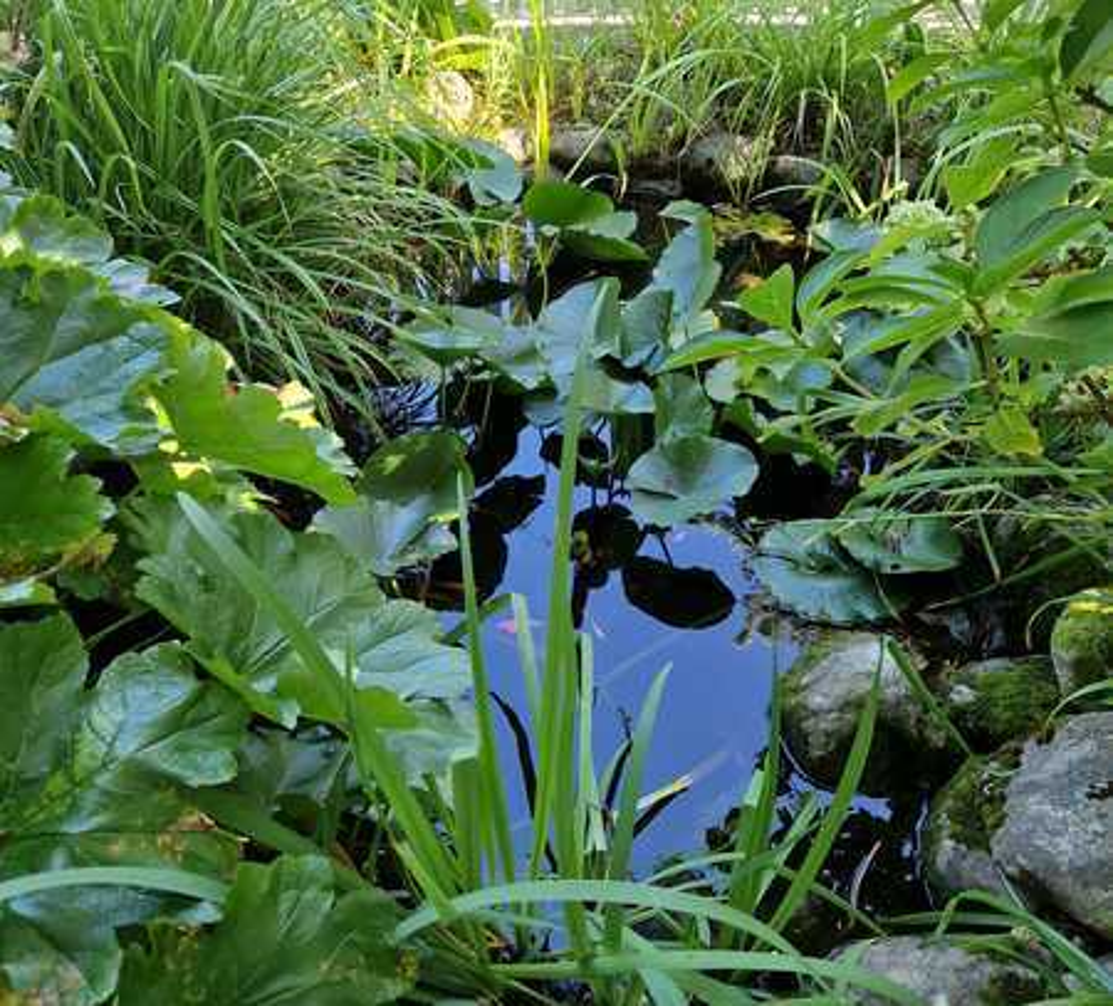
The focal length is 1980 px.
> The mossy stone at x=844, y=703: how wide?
0.8 ft
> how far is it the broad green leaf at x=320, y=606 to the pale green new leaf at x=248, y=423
0.9 ft
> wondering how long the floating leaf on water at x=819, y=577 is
0.8 ft
